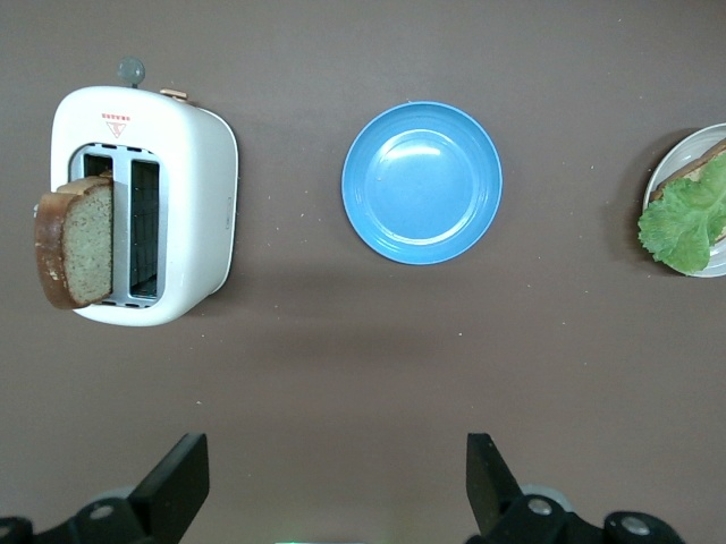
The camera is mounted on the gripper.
Which way should the camera turn, right or left, for the toaster to still be visible after whatever is at the centre of the current view has left the frame? -> Left
Is the toaster most distant from the right or left edge of the photo? -> Right
